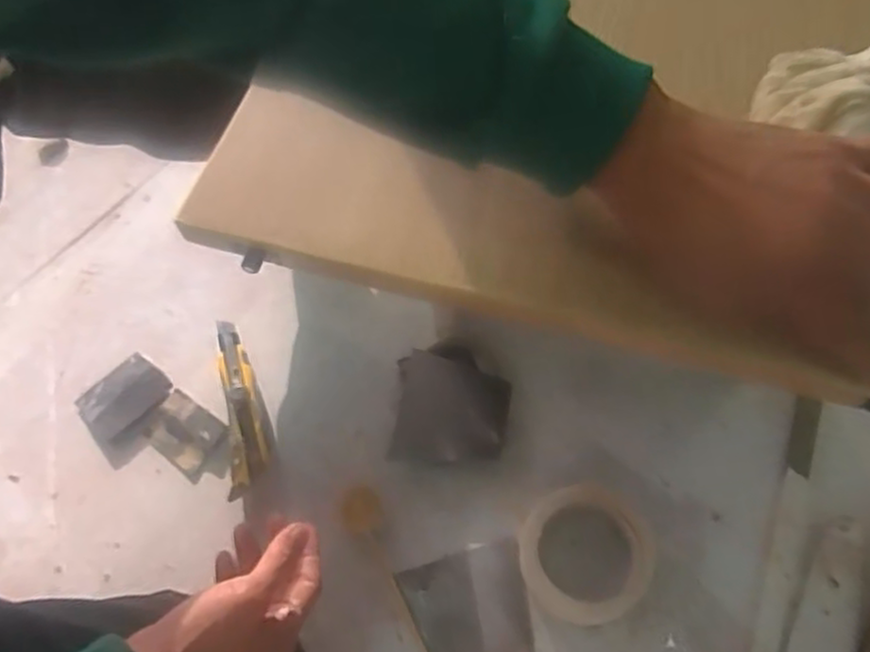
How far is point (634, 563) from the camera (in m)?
0.582
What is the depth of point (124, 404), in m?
0.706
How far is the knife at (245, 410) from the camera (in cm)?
70.2
